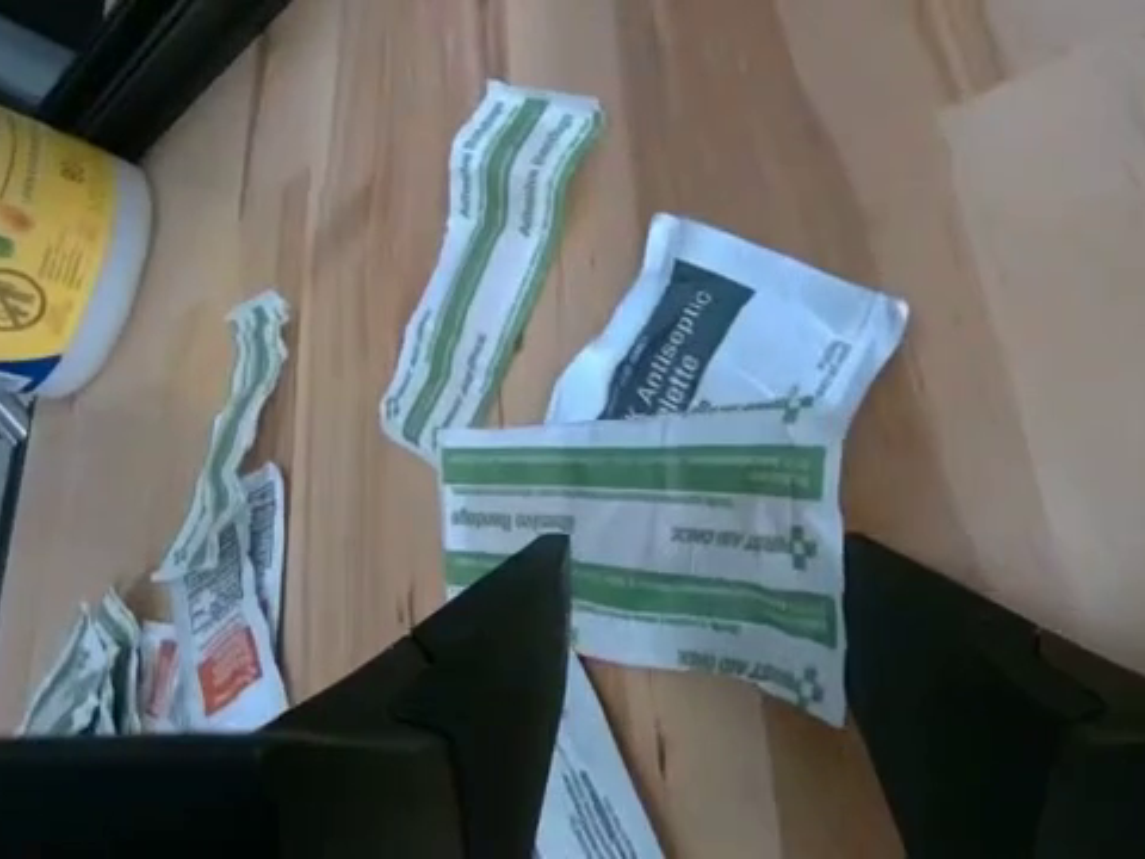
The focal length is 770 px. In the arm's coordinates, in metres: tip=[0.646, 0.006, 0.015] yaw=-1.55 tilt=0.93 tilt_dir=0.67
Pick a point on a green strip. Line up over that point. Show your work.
Green strip: pixel (647, 538)
Going straight down, the gripper lands at: (744, 568)
Offset right in the picture: about -0.018 m
Offset up in the picture: about 0.006 m
Picture right, in the arm's axes = (cos(yaw), sin(yaw)) = (cos(-1.55), sin(-1.55)) = (0.021, -1.000)
Picture up, in the arm's axes = (-sin(yaw), cos(yaw)) = (1.000, 0.021)
Move = offset right * picture right + offset up * picture up = -0.018 * (0.021, -1.000) + 0.006 * (1.000, 0.021) = (0.006, 0.018) m
New position = tip + move = (0.646, 0.006) + (0.006, 0.018) = (0.652, 0.024) m
Length of the move = sqrt(0.006^2 + 0.018^2) = 0.019 m
Already lined up (within 0.02 m)? 0.019 < 0.02, so yes
